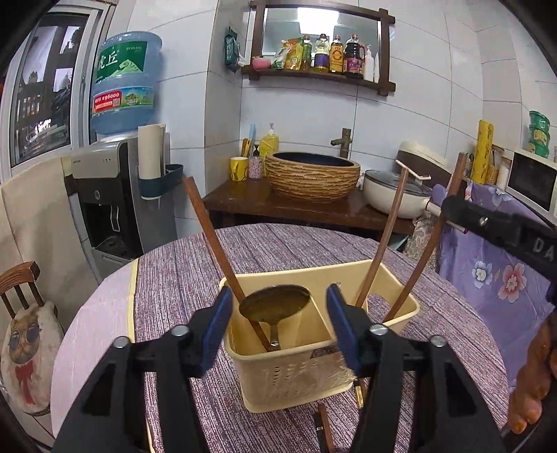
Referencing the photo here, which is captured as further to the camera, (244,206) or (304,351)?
(244,206)

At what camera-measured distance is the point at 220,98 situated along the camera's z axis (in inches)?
28.41

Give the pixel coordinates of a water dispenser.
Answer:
(115, 188)

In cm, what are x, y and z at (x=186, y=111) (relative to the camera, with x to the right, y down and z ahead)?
(-34.2, -45.1, 63.6)

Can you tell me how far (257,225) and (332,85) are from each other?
83.9 centimetres

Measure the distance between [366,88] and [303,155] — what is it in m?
0.506

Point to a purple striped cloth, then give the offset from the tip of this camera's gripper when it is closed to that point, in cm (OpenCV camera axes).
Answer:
[278, 244], offset (-0.1, -1.2, 35.7)

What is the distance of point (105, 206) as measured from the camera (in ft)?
1.908

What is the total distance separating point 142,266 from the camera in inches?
14.43

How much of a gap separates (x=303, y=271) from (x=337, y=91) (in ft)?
3.446

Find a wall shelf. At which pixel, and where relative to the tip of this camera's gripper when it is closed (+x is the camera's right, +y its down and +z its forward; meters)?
(324, 74), offset (0.207, -0.763, 0.627)

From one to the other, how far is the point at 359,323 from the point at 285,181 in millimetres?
678

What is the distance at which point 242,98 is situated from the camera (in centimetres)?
93.5

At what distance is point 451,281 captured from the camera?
1.874ft

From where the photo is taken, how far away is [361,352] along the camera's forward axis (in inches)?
2.54

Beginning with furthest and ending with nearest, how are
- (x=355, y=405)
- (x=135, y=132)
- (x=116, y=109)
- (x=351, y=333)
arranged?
1. (x=135, y=132)
2. (x=116, y=109)
3. (x=355, y=405)
4. (x=351, y=333)

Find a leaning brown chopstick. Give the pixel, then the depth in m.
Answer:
(211,241), 0.136 m

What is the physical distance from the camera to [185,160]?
2.387ft

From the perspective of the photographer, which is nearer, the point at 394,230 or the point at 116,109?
the point at 116,109

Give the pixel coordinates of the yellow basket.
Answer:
(296, 379)

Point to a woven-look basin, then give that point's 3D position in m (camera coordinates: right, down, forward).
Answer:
[311, 176], at (0.106, -0.188, 0.670)

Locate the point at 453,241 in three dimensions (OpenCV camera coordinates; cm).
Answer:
(62.3, 2.6, 57.5)

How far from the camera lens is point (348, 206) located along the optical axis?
0.752 metres
